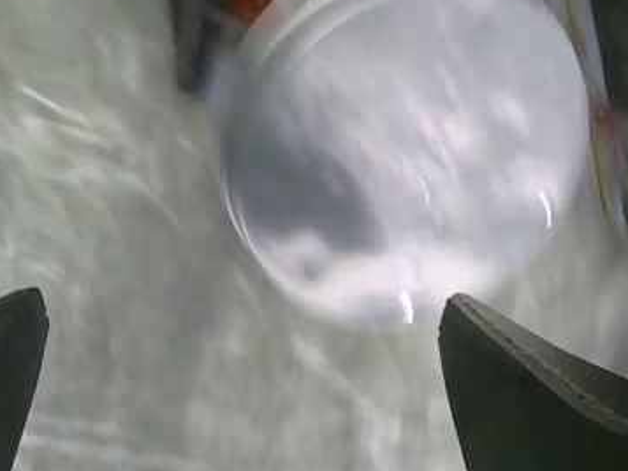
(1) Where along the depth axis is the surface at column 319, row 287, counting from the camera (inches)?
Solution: roughly 6.3 in
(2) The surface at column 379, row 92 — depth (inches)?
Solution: roughly 5.6 in
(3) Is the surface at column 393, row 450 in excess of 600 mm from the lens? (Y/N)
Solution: N
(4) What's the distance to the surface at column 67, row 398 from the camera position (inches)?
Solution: roughly 10.9 in
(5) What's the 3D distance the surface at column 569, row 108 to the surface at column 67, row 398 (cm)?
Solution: roughly 22.0 cm
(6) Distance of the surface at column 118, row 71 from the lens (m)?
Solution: roughly 0.224 m
